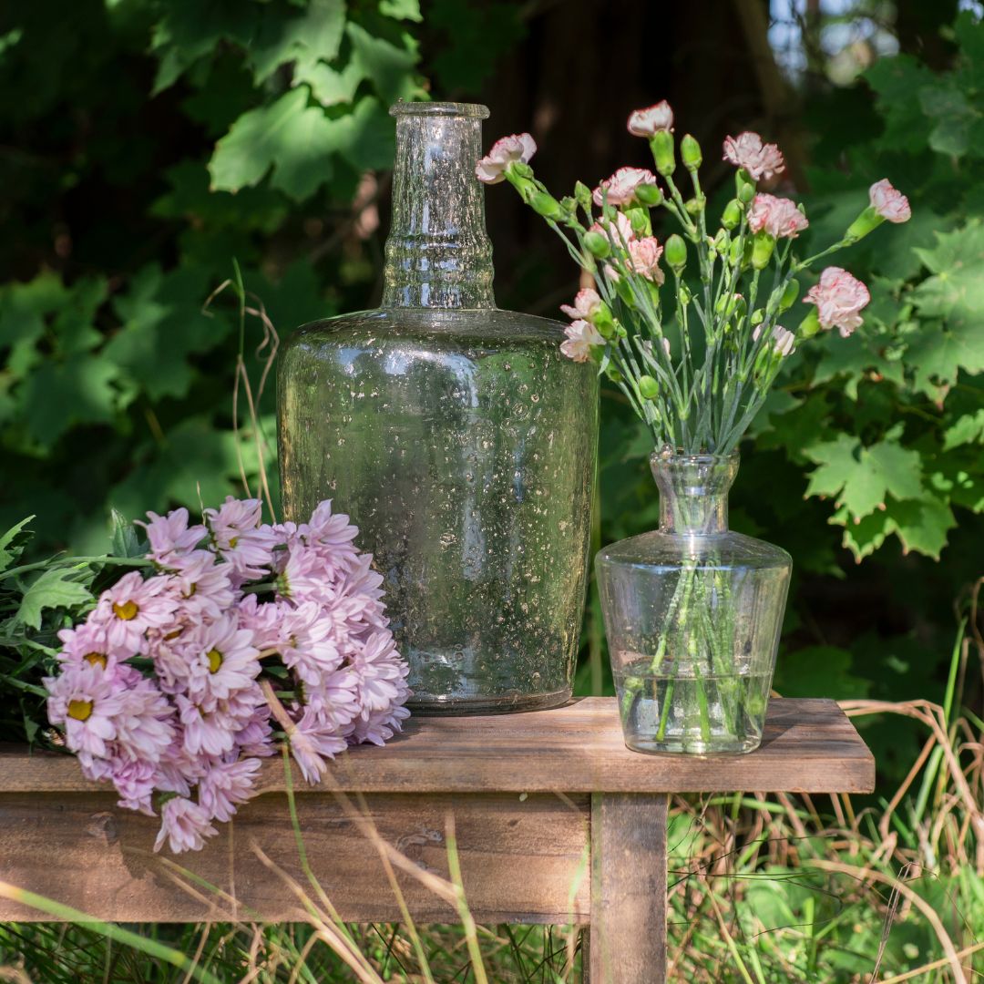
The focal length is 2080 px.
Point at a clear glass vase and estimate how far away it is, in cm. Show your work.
Position in the image: (451, 443)
Edge pixels: (396, 108), (495, 709)
Apparent span = sqrt((495 - 396)^2 + (709 - 108)^2) = 609 px
Real span ≈ 38.1 cm
Depth = focal length * real span / apparent span = 2080 * 38.1 / 609 = 130.1 cm
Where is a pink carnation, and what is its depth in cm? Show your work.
Position in the image: (838, 300)
Edge pixels: (826, 268), (850, 333)
Apparent span = sqrt((850 - 826)^2 + (333 - 268)^2) = 69 px
Real span ≈ 4.0 cm
Depth = focal length * real span / apparent span = 2080 * 4.0 / 69 = 120.6 cm
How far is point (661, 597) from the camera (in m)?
1.21
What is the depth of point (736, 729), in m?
1.22
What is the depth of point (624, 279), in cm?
124.3
